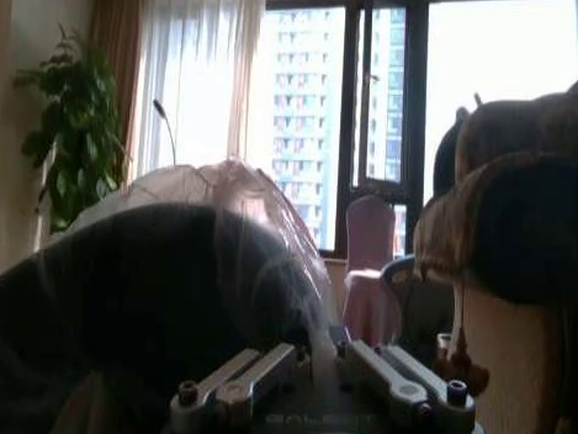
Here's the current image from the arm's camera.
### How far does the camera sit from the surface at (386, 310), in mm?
2678 millimeters.

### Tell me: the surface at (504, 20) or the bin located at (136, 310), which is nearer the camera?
The bin located at (136, 310).

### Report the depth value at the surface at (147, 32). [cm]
378.4 centimeters.

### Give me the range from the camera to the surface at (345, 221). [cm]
348.2 centimeters.

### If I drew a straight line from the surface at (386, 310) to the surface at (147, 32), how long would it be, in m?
2.900 meters.

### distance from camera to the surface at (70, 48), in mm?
3294 millimeters.

